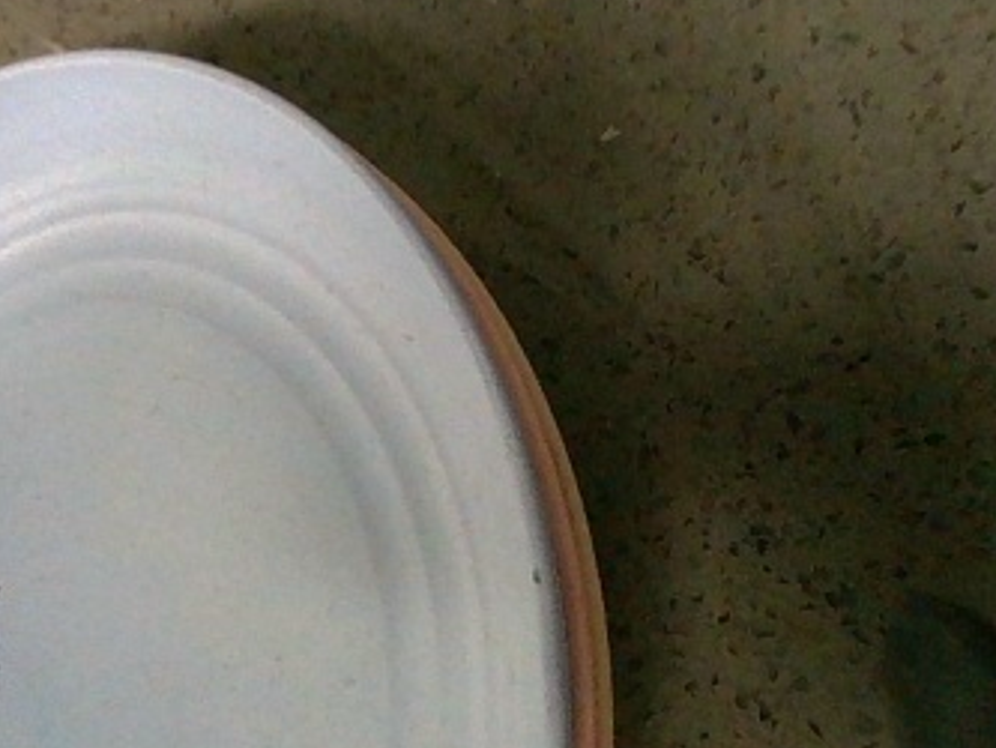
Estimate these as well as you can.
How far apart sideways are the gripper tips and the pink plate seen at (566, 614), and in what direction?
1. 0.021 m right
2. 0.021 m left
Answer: 1
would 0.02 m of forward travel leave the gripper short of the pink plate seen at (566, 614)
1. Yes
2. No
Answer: 1
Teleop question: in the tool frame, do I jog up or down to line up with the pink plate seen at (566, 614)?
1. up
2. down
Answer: 2
